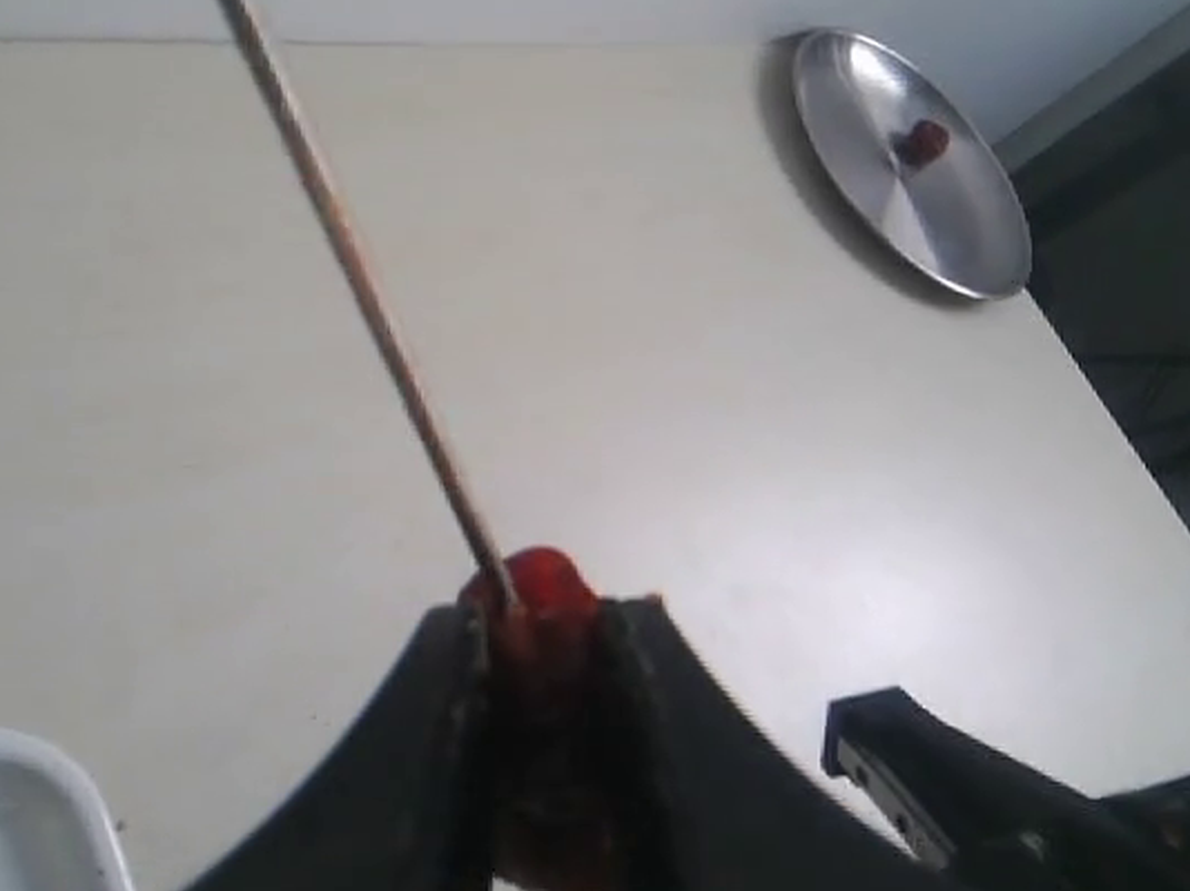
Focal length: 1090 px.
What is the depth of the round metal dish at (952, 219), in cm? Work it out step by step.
Actual span: about 19.7 cm
Edge pixels: (799, 43), (1022, 288)
Span in the image = sqrt((1022 - 799)^2 + (288 - 43)^2) = 331 px
Depth = focal length * actual span / span in the image = 1090 * 19.7 / 331 = 64.9 cm
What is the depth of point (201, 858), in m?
0.273
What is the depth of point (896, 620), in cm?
46.8
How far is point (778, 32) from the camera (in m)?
0.651
